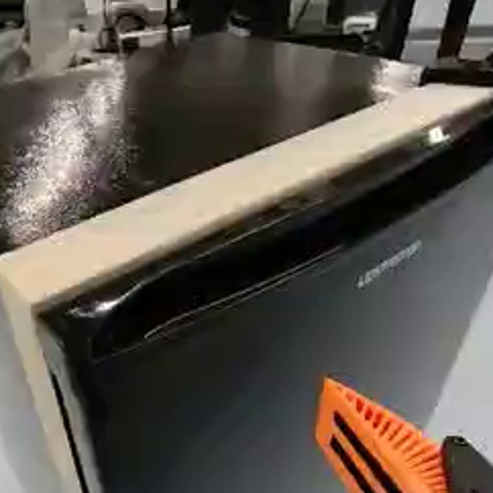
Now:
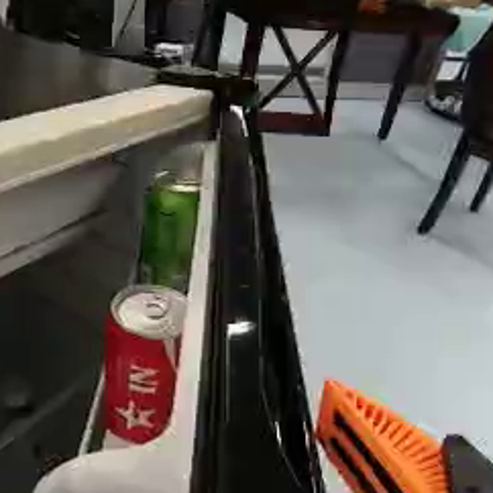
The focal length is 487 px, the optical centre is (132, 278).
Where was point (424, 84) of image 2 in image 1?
out of view
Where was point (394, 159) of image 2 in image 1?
out of view
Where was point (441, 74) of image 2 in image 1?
out of view
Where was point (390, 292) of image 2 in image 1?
out of view
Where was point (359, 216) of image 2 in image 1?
out of view
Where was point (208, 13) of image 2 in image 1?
out of view
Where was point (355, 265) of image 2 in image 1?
out of view
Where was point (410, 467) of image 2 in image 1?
on the gripper
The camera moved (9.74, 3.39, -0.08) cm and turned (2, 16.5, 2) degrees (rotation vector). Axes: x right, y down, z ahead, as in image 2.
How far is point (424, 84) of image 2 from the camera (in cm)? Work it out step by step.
In image 1: out of view, so can't triangulate
Depth by eye ≈ 393.7 cm
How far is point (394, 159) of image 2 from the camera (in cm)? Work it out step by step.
In image 1: out of view, so can't triangulate
Depth by eye ≈ 272.3 cm
